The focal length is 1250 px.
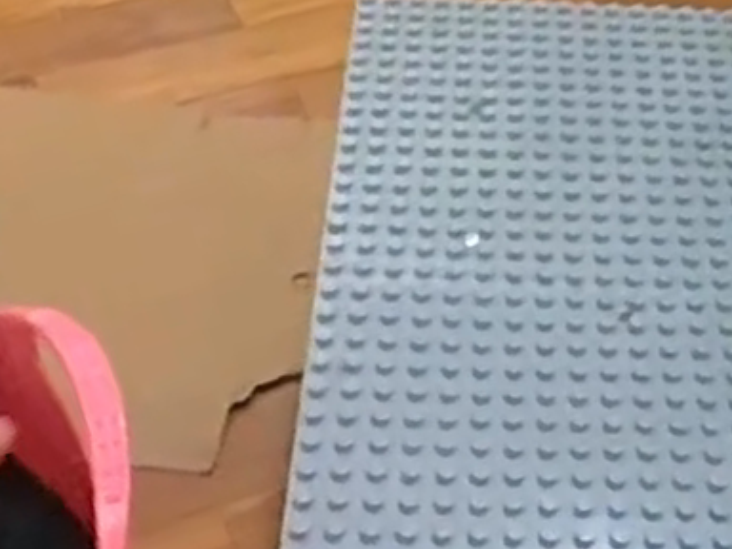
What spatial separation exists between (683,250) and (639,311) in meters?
0.053

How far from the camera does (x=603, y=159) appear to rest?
71.6cm

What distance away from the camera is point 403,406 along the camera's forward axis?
1.994ft

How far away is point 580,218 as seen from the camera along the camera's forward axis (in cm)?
68.7

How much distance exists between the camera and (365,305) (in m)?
0.651

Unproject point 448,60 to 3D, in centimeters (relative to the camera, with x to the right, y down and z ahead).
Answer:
(5.4, -13.2, 78.1)

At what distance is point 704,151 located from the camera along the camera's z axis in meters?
0.724

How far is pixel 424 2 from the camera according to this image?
81.7 cm

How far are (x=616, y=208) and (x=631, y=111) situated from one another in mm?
86

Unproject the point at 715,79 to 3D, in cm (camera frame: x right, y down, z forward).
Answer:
(22.1, -12.3, 77.1)

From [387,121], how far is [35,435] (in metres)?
0.280

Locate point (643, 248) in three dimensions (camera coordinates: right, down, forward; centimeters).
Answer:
(15.2, -1.4, 66.8)

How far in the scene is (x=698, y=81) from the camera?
2.524ft

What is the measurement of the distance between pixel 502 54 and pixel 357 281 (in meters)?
0.208

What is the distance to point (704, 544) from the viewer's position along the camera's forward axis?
550mm

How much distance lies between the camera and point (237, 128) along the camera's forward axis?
1.209m
